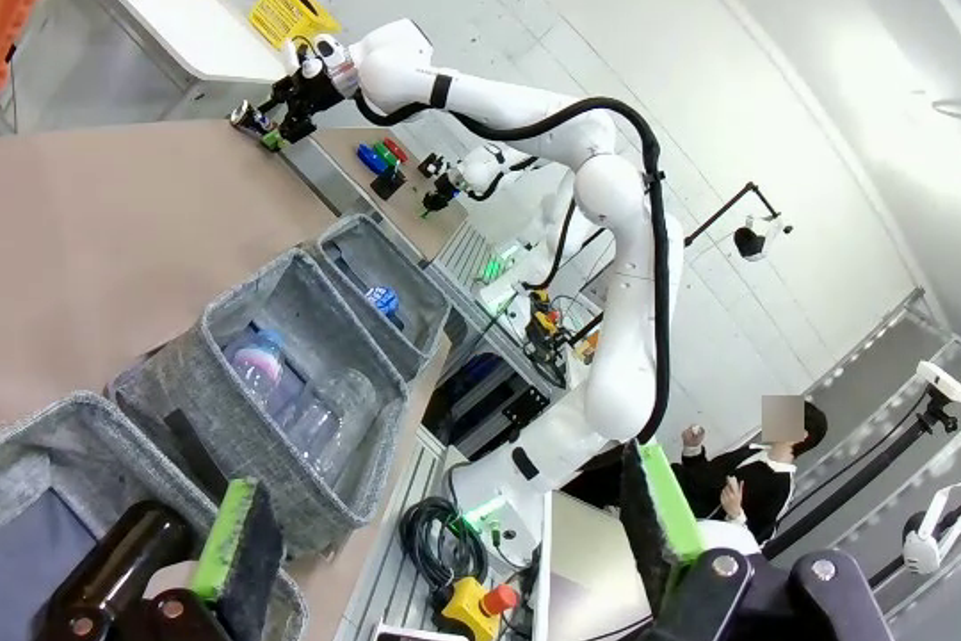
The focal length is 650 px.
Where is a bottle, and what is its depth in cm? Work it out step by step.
Pixel: (257, 360)
Endpoints: (243, 343), (280, 380)
Size in pixels = sqrt((280 - 243)^2 + (380 - 343)^2) = 52 px
Real size ≈ 5.6 cm
Depth = focal length * real size / size in pixels = 650 * 5.6 / 52 = 70.0 cm
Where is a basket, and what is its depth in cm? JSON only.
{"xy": [283, 13], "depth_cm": 208.2}
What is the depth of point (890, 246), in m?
3.036
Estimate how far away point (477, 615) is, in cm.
82.1
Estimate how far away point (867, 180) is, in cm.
293.8
